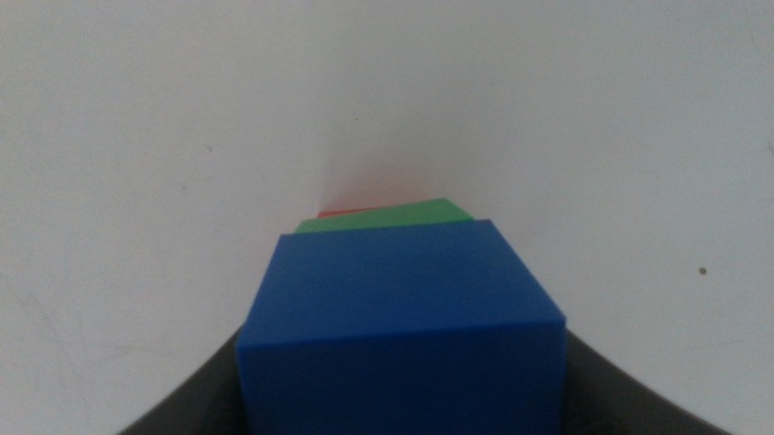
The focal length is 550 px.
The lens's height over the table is 23.6 cm.
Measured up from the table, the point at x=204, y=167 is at 0.0 cm.
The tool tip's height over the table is 12.1 cm.
